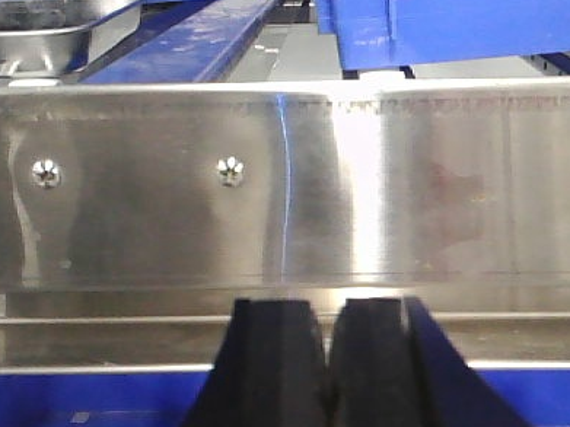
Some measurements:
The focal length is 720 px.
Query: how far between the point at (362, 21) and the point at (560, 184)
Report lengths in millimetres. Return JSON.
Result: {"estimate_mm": 142}
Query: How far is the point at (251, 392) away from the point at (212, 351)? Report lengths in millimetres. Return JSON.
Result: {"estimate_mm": 159}
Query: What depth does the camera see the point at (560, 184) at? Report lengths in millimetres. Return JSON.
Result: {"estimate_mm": 223}
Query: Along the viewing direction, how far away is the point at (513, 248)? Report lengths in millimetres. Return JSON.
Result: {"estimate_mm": 231}
